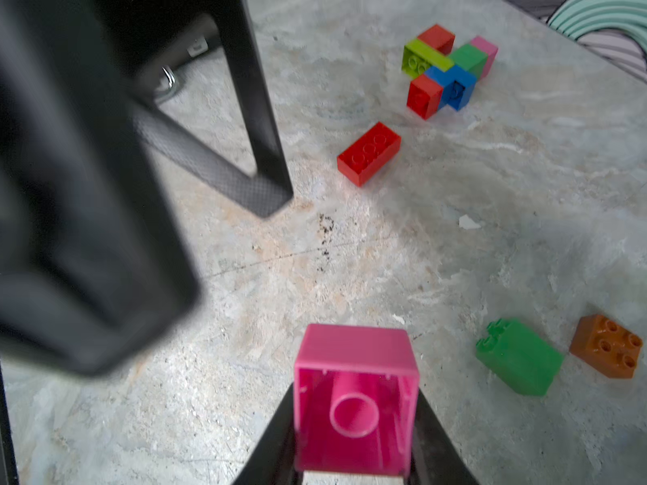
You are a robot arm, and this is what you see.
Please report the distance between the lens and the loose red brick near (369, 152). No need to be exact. 28 centimetres
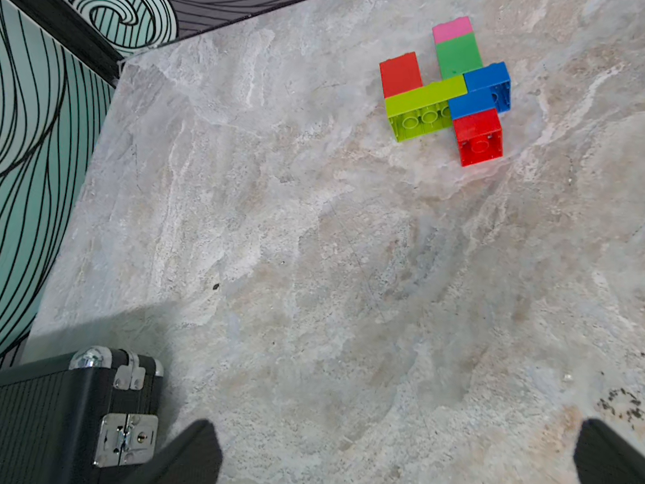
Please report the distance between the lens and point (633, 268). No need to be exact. 20 centimetres
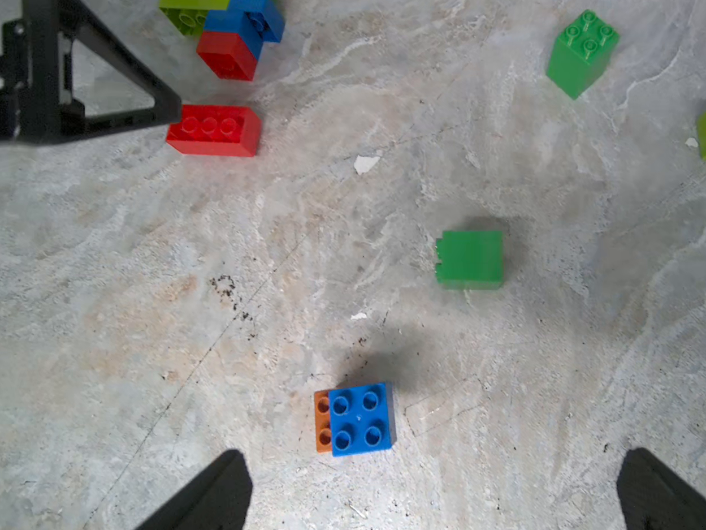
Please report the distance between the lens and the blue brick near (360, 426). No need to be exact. 21 centimetres
